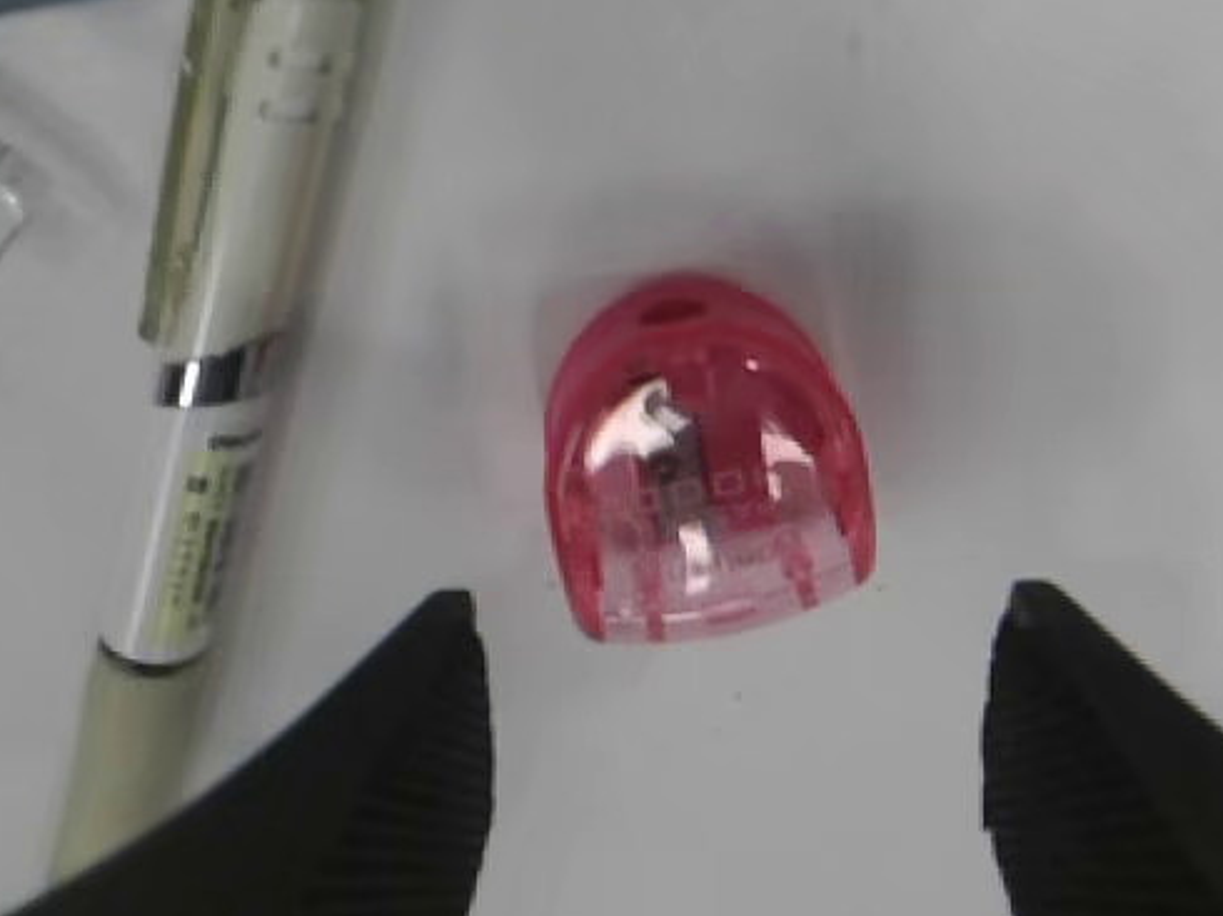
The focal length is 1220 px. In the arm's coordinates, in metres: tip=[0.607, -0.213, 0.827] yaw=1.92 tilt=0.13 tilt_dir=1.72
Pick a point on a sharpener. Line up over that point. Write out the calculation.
Sharpener: at (712, 462)
Spot straight below the gripper: (709, 515)
Offset right in the picture ≈ 0.001 m
Offset up in the picture ≈ 0.007 m
Picture right, in the arm's axes = (cos(yaw), sin(yaw)) = (cos(1.92), sin(1.92)) = (-0.342, 0.940)
Picture up, in the arm's axes = (-sin(yaw), cos(yaw)) = (-0.940, -0.342)
Move = offset right × picture right + offset up × picture up = 0.001 × (-0.342, 0.940) + 0.007 × (-0.940, -0.342) = (-0.007, -0.001) m
Goal = tip + move = (0.607, -0.213) + (-0.007, -0.001) = (0.600, -0.214) m
Length of the move = √((-0.007)² + (-0.001)²) = 0.007 m
Already lined up (within 0.02 m)? 0.007 < 0.02, so yes
